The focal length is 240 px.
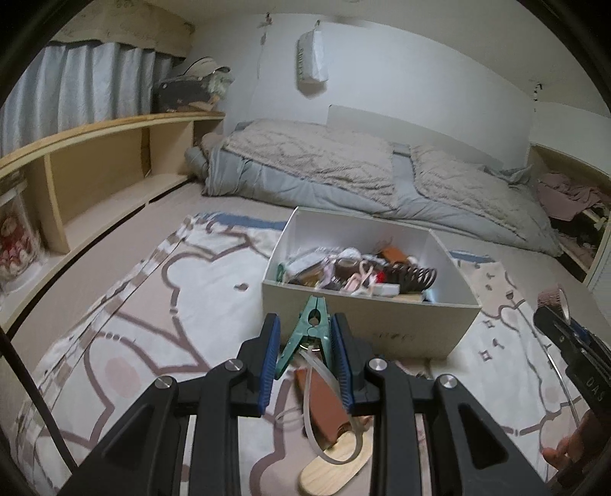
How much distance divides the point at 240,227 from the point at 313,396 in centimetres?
42.4

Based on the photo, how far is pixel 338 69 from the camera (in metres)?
0.869

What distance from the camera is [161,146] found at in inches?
32.31

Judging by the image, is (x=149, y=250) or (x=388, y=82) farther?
(x=388, y=82)

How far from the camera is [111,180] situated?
0.651 metres

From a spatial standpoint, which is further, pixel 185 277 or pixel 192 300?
pixel 185 277

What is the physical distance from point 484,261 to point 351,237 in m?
0.502

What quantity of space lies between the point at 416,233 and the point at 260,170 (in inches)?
21.82

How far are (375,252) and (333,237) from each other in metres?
0.095

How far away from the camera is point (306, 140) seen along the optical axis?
0.842 metres

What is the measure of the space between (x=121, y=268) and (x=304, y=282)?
380mm

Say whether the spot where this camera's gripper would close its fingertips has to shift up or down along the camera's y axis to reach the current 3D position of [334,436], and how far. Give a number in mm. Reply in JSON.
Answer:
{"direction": "down", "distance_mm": 134}

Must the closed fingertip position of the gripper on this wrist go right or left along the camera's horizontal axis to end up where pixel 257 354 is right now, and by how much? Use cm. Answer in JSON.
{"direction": "left", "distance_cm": 1.8}

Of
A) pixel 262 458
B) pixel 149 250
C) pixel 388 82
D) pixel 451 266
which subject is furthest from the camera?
pixel 388 82

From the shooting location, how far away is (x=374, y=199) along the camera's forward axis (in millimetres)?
798

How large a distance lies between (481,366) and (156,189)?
3.389ft

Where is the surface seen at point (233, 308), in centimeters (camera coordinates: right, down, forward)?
(-11.3, 7.6, 36.5)

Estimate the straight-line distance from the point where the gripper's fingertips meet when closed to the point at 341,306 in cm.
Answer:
14.5

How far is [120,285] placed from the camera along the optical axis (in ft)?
1.052

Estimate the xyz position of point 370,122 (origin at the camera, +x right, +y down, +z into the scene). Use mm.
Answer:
(341, -706, 1006)

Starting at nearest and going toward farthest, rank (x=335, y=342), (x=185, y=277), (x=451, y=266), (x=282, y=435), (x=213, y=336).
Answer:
(x=335, y=342) < (x=282, y=435) < (x=213, y=336) < (x=451, y=266) < (x=185, y=277)

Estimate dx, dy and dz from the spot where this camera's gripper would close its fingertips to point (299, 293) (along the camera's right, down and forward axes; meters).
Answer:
(-0.005, 0.002, 0.135)

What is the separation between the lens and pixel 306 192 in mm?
789

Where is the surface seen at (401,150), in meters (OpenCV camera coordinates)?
(0.488, -0.554, 1.001)

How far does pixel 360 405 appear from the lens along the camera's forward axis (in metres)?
0.063

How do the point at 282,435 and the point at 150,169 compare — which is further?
the point at 150,169

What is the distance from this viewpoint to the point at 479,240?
0.783 meters
